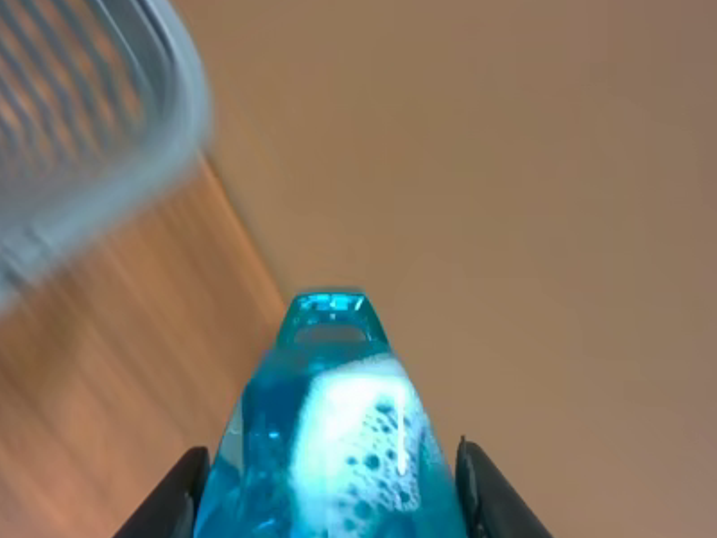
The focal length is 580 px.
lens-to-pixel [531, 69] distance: 511 millimetres
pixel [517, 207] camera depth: 578 millimetres
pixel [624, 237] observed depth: 543 millimetres
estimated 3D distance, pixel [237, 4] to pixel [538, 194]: 367 millimetres
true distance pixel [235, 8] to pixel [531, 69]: 315 millimetres
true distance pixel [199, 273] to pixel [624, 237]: 449 millimetres
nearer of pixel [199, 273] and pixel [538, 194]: pixel [538, 194]
